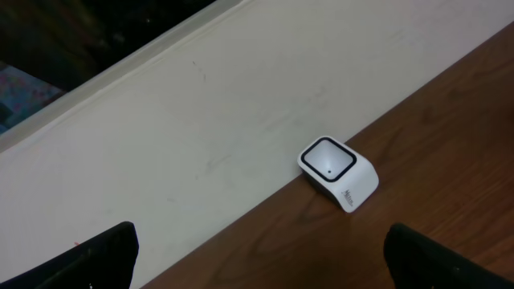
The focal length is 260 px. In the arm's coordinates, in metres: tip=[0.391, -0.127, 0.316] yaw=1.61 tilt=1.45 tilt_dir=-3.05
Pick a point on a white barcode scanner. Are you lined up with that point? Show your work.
White barcode scanner: at (340, 172)
Going straight down, the gripper lands: below the image
Gap right in the image ~ 0.037 m
Gap up in the image ~ 0.288 m
Image right, in the arm's axes = (cos(yaw), sin(yaw)) = (cos(1.61), sin(1.61)) = (-0.039, 0.999)
Image up, in the arm's axes = (-sin(yaw), cos(yaw)) = (-0.999, -0.039)
Move = gap right * image right + gap up * image up = 0.037 * (-0.039, 0.999) + 0.288 * (-0.999, -0.039) = (-0.289, 0.026) m
New position = tip + move = (0.391, -0.127) + (-0.289, 0.026) = (0.102, -0.101) m
Length of the move = sqrt((-0.289)**2 + 0.026**2) = 0.290 m
Lined up (within 0.02 m)? 0.290 >= 0.02, so no
